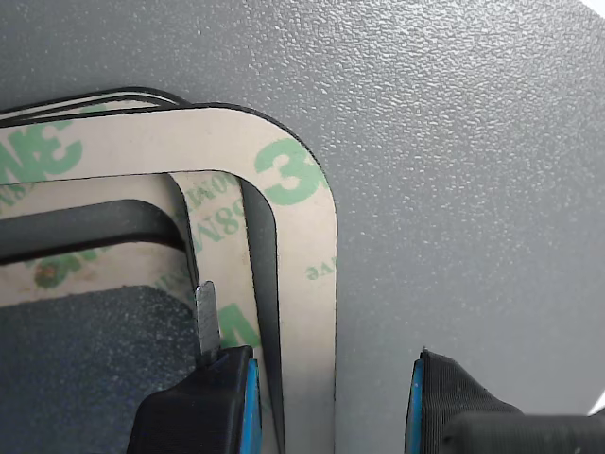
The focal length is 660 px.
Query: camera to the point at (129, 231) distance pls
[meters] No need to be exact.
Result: approximately 0.15 m
